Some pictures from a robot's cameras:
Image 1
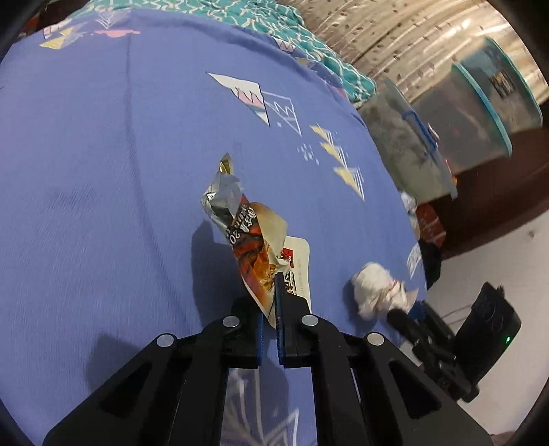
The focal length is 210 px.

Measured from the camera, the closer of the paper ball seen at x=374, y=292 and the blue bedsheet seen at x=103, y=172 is the blue bedsheet.
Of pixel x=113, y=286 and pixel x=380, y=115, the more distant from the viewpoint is pixel x=380, y=115.
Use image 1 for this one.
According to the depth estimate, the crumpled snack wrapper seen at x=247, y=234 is 98 millimeters from the camera.
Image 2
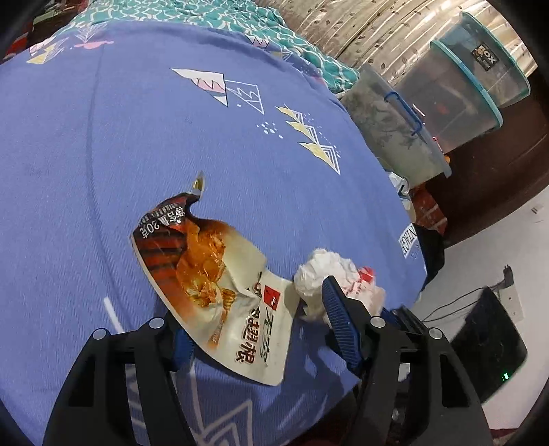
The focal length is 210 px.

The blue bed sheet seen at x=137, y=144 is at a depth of 133 millimeters.
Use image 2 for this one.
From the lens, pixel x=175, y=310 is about 76 millimeters away.
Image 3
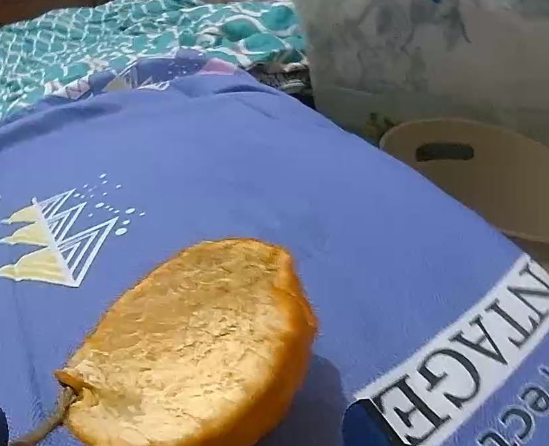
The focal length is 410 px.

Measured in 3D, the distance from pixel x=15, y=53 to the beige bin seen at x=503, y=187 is 1957 millimeters.
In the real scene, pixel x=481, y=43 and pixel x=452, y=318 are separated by 338 millimeters, point to point.
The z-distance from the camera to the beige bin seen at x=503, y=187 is 406 millimeters.
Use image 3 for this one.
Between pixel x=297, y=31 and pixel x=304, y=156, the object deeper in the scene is pixel x=297, y=31.
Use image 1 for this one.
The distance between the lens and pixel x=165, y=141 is 137 millimeters.
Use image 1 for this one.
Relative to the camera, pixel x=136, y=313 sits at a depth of 90 millimeters.
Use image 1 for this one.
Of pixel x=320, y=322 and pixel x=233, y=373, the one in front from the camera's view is pixel x=320, y=322.
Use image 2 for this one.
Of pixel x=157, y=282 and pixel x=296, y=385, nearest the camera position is pixel x=157, y=282.
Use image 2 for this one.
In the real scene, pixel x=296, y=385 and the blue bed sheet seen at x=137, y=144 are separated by 221 millimeters, point to point.
